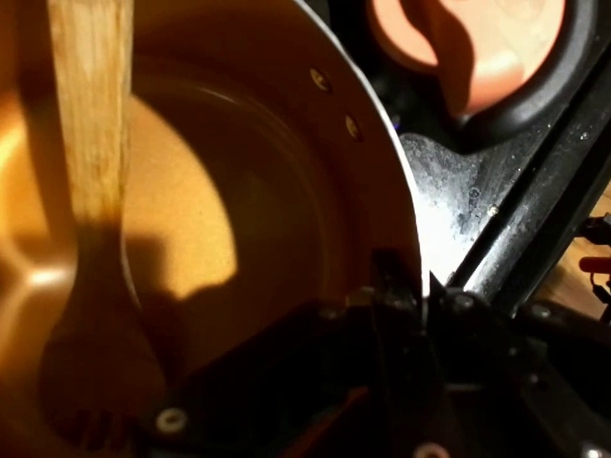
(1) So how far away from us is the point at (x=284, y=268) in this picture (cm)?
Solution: Approx. 20.4 centimetres
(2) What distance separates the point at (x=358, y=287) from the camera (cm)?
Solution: Approx. 18.6 centimetres
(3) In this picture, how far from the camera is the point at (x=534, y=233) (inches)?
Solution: Approx. 11.9 inches
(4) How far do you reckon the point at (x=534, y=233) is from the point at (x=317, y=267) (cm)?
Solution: Approx. 17.8 centimetres
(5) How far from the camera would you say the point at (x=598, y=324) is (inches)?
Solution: Approx. 4.5 inches
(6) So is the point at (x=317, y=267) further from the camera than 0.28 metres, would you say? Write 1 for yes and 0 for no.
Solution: 0
